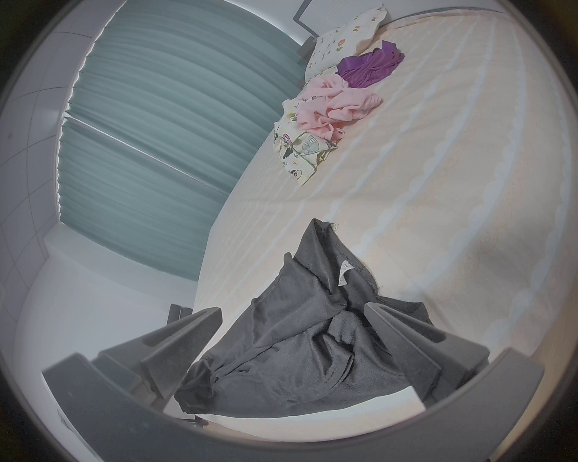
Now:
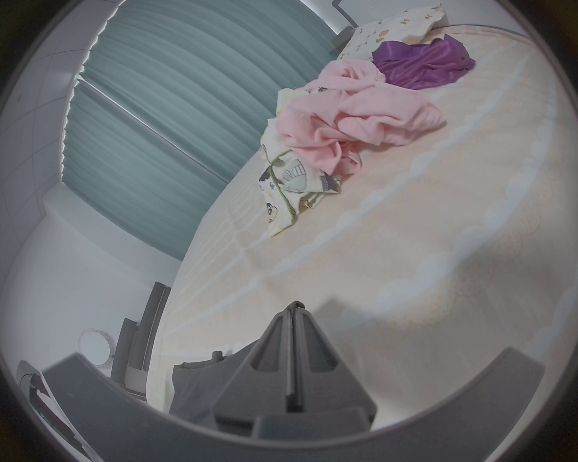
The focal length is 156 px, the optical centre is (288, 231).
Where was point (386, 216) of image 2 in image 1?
[361, 145]
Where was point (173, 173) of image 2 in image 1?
[174, 194]
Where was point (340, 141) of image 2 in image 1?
[331, 123]
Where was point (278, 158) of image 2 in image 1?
[297, 138]
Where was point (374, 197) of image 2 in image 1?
[354, 142]
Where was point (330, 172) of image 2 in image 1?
[329, 139]
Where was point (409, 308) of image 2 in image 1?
[380, 163]
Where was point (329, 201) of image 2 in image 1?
[333, 153]
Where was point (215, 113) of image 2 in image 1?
[207, 132]
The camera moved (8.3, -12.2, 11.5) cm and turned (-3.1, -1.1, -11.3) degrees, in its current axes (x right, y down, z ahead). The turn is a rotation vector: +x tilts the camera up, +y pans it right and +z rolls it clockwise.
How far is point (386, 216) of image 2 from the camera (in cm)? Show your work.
Match in image 1: (361, 145)
Lens distortion: too large to triangulate
Depth by eye ≈ 10.9 cm
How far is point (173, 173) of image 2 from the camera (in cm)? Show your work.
Match in image 1: (174, 194)
Lens distortion: too large to triangulate
Depth by eye ≈ 136.5 cm
